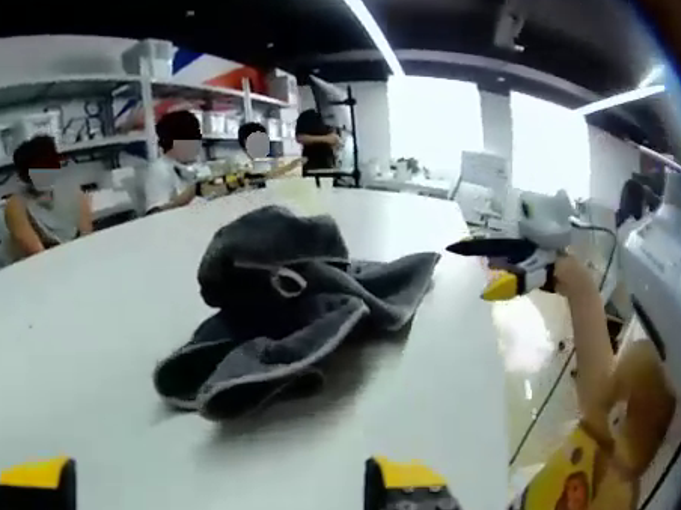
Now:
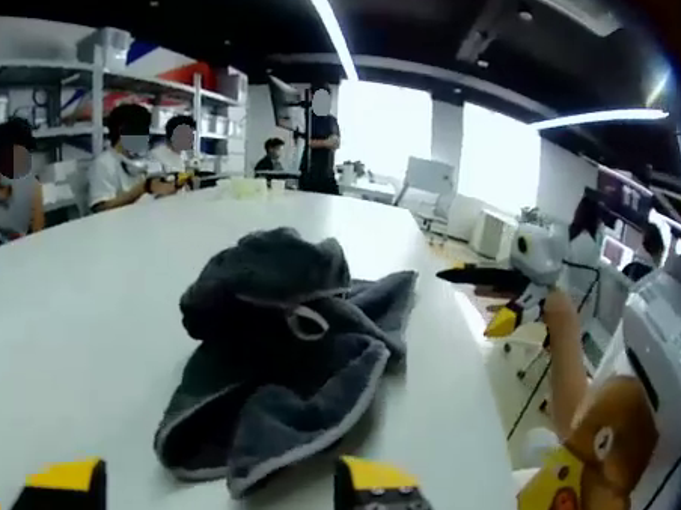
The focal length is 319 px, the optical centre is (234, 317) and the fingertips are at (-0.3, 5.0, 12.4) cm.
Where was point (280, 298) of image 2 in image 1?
[265, 261]
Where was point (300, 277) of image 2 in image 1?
[285, 244]
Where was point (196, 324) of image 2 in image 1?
[210, 293]
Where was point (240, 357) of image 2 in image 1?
[242, 318]
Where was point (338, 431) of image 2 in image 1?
[299, 365]
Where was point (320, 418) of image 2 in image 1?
[285, 355]
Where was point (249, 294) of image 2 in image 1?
[240, 259]
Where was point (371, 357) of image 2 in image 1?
[346, 310]
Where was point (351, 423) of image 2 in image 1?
[313, 360]
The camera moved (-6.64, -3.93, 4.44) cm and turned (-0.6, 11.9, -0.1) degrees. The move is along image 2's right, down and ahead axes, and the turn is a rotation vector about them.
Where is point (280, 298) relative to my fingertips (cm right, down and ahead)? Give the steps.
Match in image 1: (265, 261)
Lens distortion: small
Corrected for the turn = (265, 261) rotated by (0.6, -11.9, 0.1) degrees = (199, 257)
Parallax in x = 199 - 280 = -81 px
Pixels from centre = 199 - 234 = -35 px
Depth = (focal length * move right - pixels from centre * move ahead) / parallax = (319 * (-6.64) - (-35) * 4.44) / (-81) = (-2118.16 - (-155.4)) / (-81) = -1962.76 / (-81) = 24.2 cm
Right of the camera = (x - centre x) * depth / focal length = (280 - 234) * 24.2 / 319 = 3.5 cm
Down from the camera = (y - centre y) * depth / focal length = (298 - 317) * 24.2 / 319 = -1.4 cm
From the fingertips = (right, down, depth) - fingertips = (3.5, -1.4, 24.2) - (-0.3, 5.0, 12.4) = (3.8, -6.4, 11.8) cm
Would the fingertips close on that exact spot? no
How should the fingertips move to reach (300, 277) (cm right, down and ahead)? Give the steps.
Match in image 1: (285, 244)
Lens distortion: small
Corrected for the turn = (285, 244) rotated by (0.6, -11.9, 0.1) degrees = (218, 241)
Parallax in x = 218 - 300 = -82 px
Pixels from centre = 218 - 234 = -16 px
Depth = (focal length * move right - pixels from centre * move ahead) / parallax = (319 * (-6.64) - (-16) * 4.44) / (-82) = (-2118.16 - (-71.04)) / (-82) = -2047.12 / (-82) = 25.0 cm
Right of the camera = (x - centre x) * depth / focal length = (300 - 234) * 25.0 / 319 = 5.2 cm
Down from the camera = (y - centre y) * depth / focal length = (277 - 317) * 25.0 / 319 = -3.1 cm
From the fingertips = (right, down, depth) - fingertips = (5.2, -3.1, 25.0) - (-0.3, 5.0, 12.4) = (5.5, -8.1, 12.6) cm
Would the fingertips close on that exact spot? no
